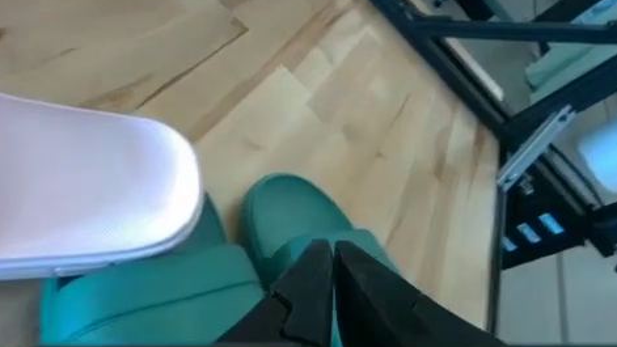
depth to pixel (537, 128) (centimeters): 63.7
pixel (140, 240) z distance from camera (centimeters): 19.3
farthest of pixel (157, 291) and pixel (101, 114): pixel (101, 114)
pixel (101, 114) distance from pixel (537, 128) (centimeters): 61.3
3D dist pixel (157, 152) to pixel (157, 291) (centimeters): 7.2
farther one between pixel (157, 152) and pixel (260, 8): pixel (260, 8)
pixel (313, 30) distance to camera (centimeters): 48.6
